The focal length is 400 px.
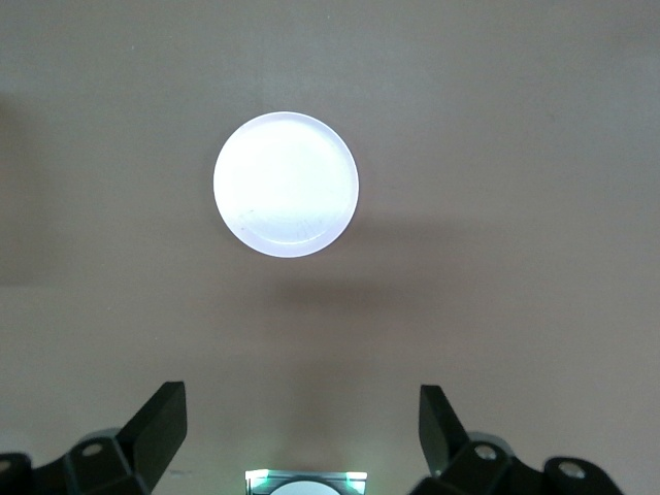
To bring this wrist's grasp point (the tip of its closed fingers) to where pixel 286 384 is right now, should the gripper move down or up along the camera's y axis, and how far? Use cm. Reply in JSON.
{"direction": "down", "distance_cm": 14.4}

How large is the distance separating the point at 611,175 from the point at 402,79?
0.307 metres

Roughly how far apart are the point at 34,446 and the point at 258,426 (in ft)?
1.181

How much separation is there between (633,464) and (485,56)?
678 mm

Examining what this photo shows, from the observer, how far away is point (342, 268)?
0.556m

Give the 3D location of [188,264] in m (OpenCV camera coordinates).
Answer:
(-0.201, 0.021, 0.554)

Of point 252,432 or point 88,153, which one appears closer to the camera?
point 88,153

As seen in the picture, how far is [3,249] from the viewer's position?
1.794 ft

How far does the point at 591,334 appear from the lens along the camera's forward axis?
584 mm

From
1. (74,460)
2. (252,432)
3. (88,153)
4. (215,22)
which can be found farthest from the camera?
(252,432)

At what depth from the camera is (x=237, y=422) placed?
2.034 ft

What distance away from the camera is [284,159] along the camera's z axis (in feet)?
1.679

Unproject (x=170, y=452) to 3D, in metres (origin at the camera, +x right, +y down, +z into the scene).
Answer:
(-0.055, 0.069, 0.133)

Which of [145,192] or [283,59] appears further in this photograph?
[145,192]

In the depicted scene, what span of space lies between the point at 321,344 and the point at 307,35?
1.356ft

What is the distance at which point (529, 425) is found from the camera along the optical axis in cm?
62.3

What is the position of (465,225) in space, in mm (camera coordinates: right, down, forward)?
(181, -32, 542)

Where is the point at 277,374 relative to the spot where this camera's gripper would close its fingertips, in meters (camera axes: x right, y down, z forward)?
(-0.071, 0.129, 0.435)

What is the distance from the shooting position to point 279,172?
517 millimetres

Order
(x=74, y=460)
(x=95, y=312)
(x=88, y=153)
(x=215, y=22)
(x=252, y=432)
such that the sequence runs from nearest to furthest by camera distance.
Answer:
(x=74, y=460), (x=215, y=22), (x=88, y=153), (x=95, y=312), (x=252, y=432)

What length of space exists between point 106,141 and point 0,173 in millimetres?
151

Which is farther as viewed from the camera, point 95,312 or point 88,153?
point 95,312

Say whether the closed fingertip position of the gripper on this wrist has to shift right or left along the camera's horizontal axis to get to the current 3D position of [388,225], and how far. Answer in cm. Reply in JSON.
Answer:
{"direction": "right", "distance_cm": 8.6}

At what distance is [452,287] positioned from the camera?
0.564 metres

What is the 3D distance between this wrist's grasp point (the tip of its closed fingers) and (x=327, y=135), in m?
0.389

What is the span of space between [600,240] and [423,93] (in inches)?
12.61

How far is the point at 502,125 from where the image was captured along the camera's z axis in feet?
1.669
